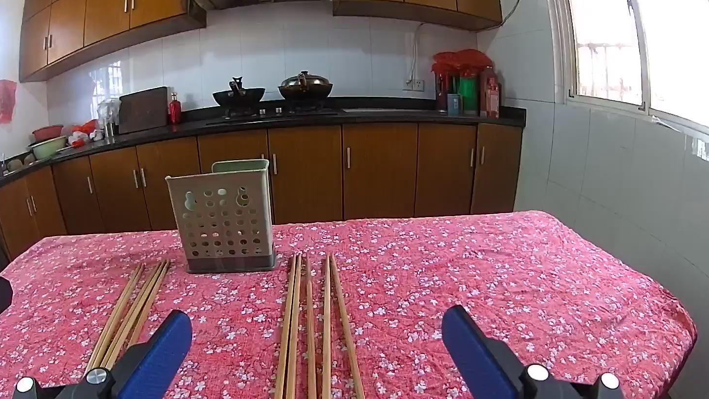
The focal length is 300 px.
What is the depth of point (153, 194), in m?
1.551
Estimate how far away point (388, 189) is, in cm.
164.0
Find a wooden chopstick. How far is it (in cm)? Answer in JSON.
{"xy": [292, 262], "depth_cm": 42.6}
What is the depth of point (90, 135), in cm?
178.5
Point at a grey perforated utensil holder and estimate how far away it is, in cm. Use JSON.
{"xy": [224, 207], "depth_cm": 37.3}
